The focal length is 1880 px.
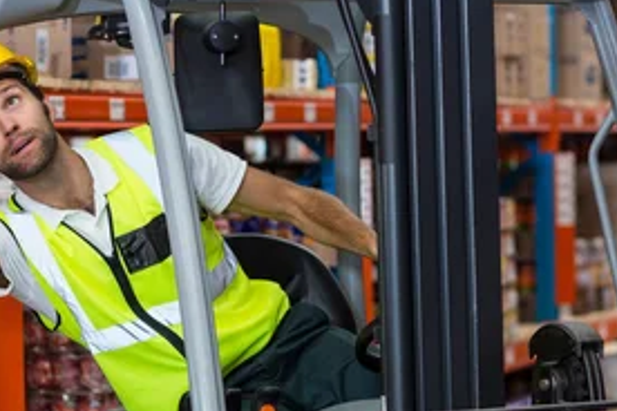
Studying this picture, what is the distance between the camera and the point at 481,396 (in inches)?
127

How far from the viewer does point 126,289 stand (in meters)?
3.96

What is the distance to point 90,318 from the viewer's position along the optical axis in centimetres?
400

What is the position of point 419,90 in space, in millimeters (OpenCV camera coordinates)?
(188, -196, 3206)

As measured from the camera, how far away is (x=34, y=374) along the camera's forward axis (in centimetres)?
610

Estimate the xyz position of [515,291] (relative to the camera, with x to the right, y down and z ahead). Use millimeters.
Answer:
(946, 394, 8596)

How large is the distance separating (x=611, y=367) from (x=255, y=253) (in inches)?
175

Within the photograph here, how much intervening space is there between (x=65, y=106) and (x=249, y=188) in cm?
133

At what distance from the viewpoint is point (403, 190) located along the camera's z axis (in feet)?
10.5

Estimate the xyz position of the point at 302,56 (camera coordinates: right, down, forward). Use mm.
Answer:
(-22, -594, 7539)

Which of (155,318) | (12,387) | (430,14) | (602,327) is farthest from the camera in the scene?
(602,327)

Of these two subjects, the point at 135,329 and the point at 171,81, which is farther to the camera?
the point at 135,329

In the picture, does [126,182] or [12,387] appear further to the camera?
[12,387]

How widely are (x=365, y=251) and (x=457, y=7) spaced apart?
1.15 m

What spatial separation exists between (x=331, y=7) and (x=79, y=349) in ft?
7.54

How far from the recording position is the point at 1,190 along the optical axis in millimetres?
5466

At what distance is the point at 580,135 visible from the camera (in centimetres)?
945

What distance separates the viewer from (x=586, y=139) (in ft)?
31.4

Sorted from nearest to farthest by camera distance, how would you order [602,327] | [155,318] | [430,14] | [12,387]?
1. [430,14]
2. [155,318]
3. [12,387]
4. [602,327]

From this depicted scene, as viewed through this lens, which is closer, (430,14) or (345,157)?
(430,14)

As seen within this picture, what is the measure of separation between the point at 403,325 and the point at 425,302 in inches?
2.2

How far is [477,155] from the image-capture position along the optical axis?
10.6 ft

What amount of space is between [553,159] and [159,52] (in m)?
5.71
